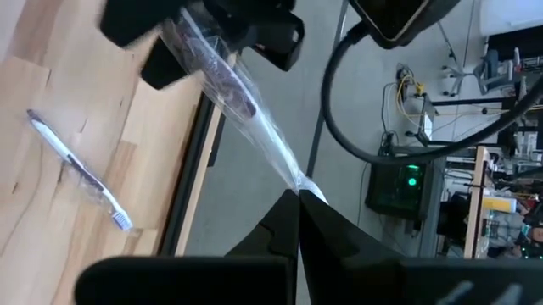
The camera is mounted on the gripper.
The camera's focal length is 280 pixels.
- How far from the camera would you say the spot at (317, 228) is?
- 7.3 cm
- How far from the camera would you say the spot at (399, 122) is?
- 322.8 cm
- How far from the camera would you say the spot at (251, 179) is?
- 167.6 cm
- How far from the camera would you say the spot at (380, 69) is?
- 279.1 cm
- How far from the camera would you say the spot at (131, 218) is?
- 38.5 cm
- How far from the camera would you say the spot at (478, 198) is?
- 230.5 cm
